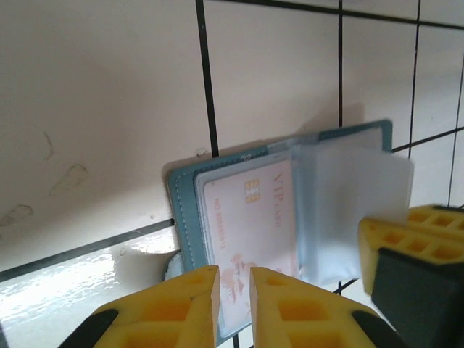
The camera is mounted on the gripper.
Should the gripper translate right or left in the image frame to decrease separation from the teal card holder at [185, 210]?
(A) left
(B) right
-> (A) left
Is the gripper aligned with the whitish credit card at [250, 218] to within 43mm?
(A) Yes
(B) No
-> (A) Yes
